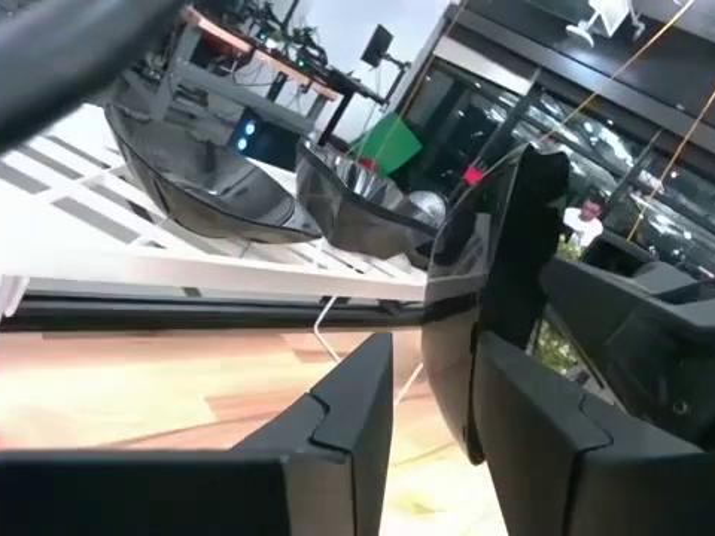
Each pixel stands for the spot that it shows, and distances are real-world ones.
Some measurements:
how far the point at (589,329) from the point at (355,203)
0.151 m or so.

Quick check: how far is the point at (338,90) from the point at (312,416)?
It's about 3.806 m.

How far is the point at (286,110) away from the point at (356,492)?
About 3.678 m, straight-line.

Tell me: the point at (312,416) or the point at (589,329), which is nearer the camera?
The closer one is the point at (312,416).

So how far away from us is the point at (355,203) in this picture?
Maybe 0.287 m.

